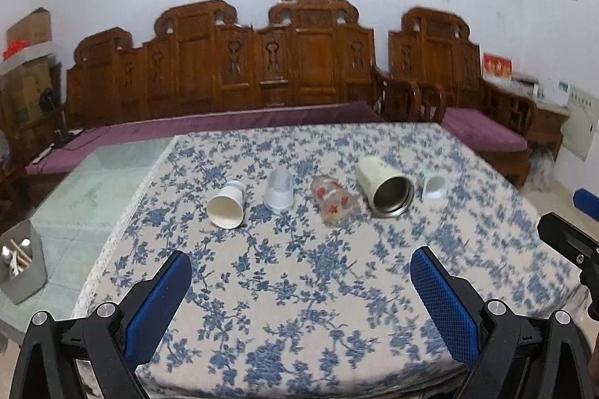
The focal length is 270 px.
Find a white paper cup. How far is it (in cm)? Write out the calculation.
Pixel: (226, 206)
Edges: (224, 228), (227, 182)
Apparent size = sqrt((227 - 224)^2 + (228 - 182)^2) = 46 px
Physical size: about 8.8 cm
Depth = focal length * physical size / apparent size = 270 * 8.8 / 46 = 51.7 cm
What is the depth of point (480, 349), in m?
0.05
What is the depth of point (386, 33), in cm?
147.3
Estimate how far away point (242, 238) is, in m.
0.48
